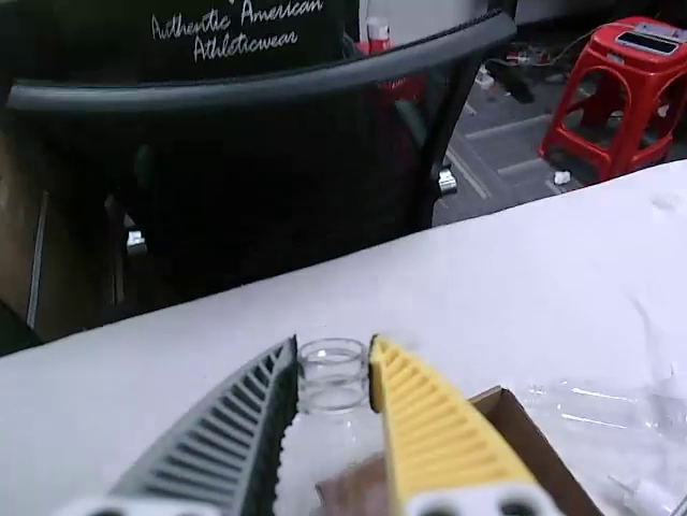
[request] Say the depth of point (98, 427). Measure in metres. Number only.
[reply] 0.407
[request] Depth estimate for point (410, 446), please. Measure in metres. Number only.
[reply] 0.092
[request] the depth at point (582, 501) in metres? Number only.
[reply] 0.299
